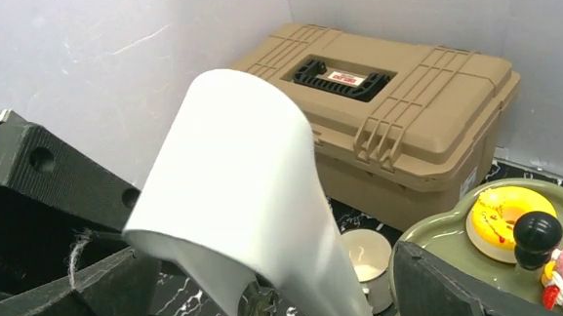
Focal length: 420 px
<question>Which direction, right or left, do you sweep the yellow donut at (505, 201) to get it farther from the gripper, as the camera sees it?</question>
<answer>Right.</answer>
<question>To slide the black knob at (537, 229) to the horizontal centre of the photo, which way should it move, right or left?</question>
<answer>Left.</answer>
